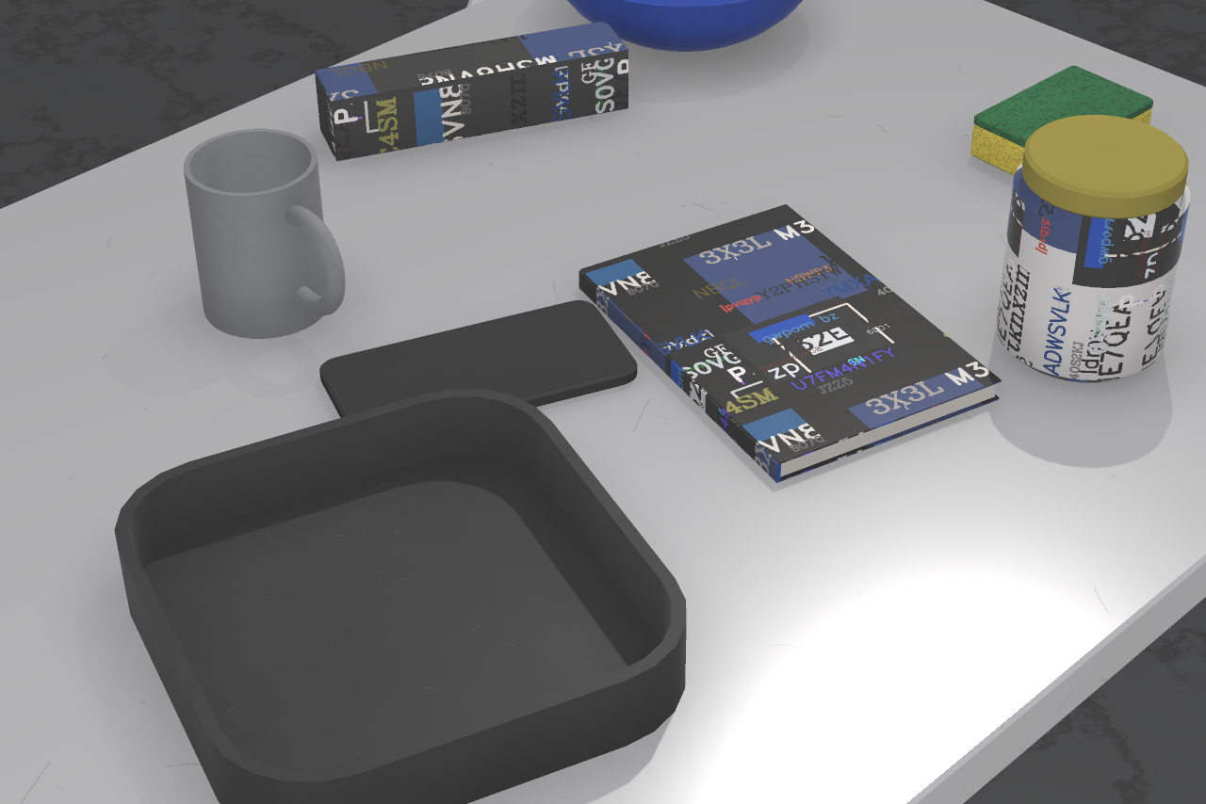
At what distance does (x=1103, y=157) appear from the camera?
1061mm

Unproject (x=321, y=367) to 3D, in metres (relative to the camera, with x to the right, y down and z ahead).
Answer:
(-0.143, -0.017, 1.105)

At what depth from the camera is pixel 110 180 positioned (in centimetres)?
127.1

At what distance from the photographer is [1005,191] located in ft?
4.11

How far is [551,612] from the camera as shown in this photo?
0.96m

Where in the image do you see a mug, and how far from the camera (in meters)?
(261, 233), 1.102 meters

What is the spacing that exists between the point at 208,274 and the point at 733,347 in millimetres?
274

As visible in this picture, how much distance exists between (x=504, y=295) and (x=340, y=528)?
8.27 inches

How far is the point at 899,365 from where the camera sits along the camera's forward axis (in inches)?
43.12

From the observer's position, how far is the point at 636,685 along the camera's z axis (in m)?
0.88

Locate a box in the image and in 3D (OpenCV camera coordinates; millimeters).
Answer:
[471, 89], at (-78, -185, 1289)

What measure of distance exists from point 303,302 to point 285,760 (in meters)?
0.31

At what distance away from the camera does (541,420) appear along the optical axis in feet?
3.34

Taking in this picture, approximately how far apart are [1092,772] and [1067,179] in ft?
3.65

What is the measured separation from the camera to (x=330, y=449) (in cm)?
102.1

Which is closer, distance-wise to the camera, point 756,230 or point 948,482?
point 948,482

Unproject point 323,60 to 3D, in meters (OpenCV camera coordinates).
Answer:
(-0.409, -0.500, 3.184)

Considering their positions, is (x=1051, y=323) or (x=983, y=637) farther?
(x=1051, y=323)

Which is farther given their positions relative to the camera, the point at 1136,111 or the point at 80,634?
the point at 1136,111
